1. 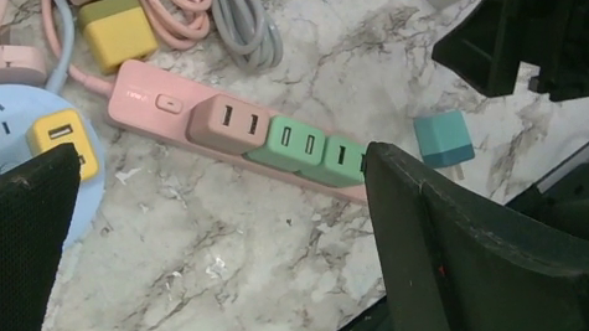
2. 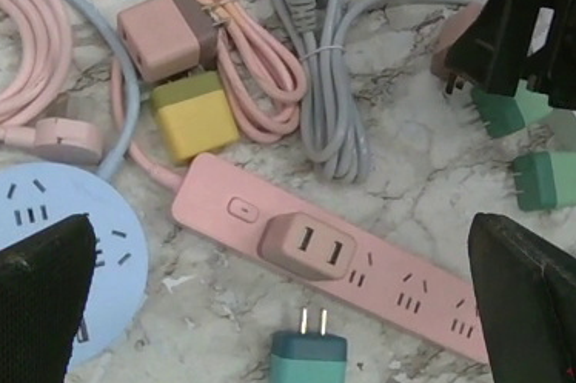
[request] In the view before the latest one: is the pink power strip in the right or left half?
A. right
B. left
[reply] B.
